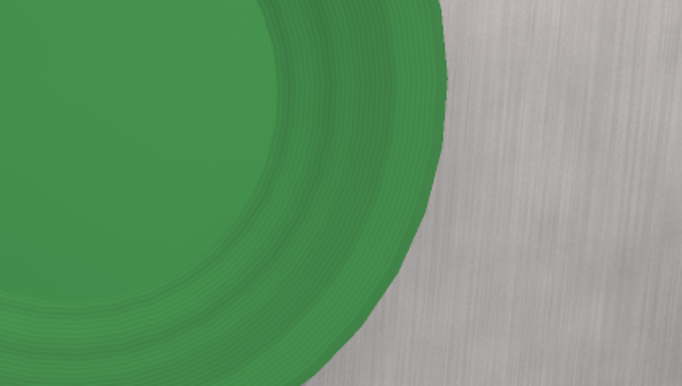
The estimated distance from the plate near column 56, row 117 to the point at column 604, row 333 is 0.20m.
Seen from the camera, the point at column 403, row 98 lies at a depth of 0.28m.
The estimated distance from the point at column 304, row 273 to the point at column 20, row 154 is 0.10m.
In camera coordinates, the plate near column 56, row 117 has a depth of 0.28m.
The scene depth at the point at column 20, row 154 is 0.27m.
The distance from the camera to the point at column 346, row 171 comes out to 0.28m.
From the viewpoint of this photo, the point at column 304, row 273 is 0.28m away.
